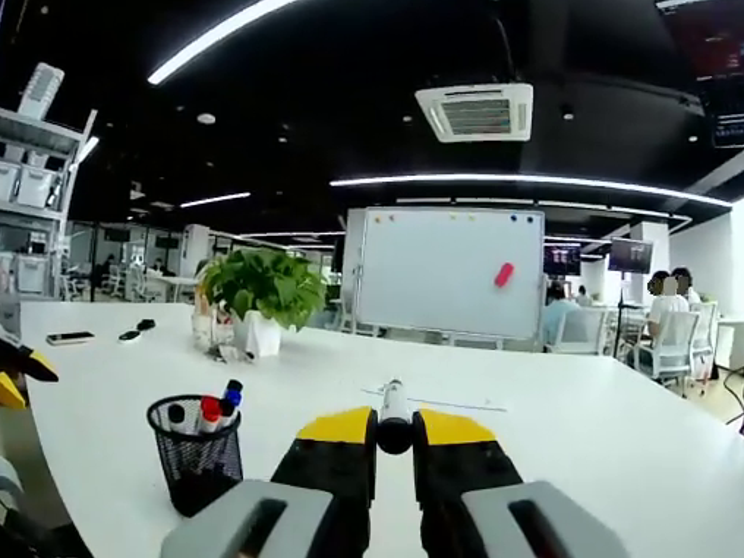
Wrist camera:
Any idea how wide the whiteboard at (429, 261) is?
57.7 cm
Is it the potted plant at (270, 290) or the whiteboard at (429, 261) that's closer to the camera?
The potted plant
